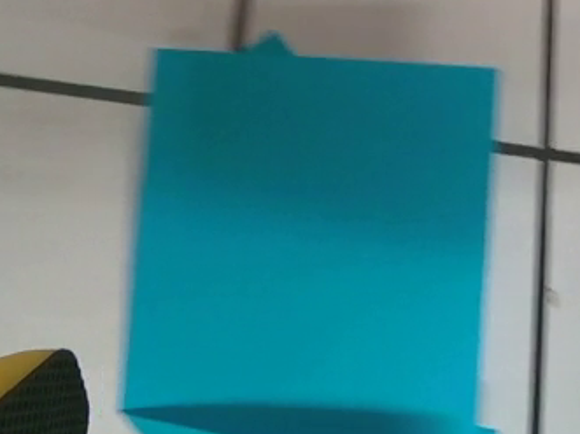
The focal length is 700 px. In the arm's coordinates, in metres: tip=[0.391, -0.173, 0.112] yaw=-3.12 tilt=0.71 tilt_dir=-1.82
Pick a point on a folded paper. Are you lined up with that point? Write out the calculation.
Folded paper: at (311, 235)
Going straight down, the gripper lands at: (280, 338)
Gap right in the picture ≈ 0.008 m
Gap up in the picture ≈ 0.026 m
Picture right, in the arm's axes = (cos(yaw), sin(yaw)) = (cos(-3.12), sin(-3.12)) = (-1.000, -0.022)
Picture up, in the arm's axes = (-sin(yaw), cos(yaw)) = (0.022, -1.000)
Move = gap right · picture right + gap up · picture up = 0.008 · (-1.000, -0.022) + 0.026 · (0.022, -1.000) = (-0.007, -0.026) m
Target = tip + move = (0.391, -0.173) + (-0.007, -0.026) = (0.384, -0.199) m
Length of the move = √((-0.007)² + (-0.026)²) = 0.027 m
Lined up (within 0.02 m)? 0.027 ≥ 0.02, so no
